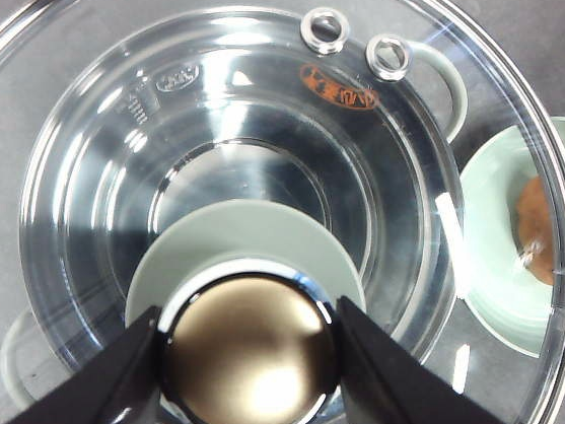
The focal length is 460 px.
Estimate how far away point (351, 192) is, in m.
0.314
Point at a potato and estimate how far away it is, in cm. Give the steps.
Pixel: (536, 226)
Opposite edges: (532, 179), (537, 278)
Size in the image = sqrt((537 - 532)**2 + (278 - 179)**2) = 99 px
True size ~ 8.5 cm
Depth = focal length * true size / size in the image = 460 * 8.5 / 99 = 39.5 cm
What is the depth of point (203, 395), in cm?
8.0
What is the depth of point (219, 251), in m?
0.120
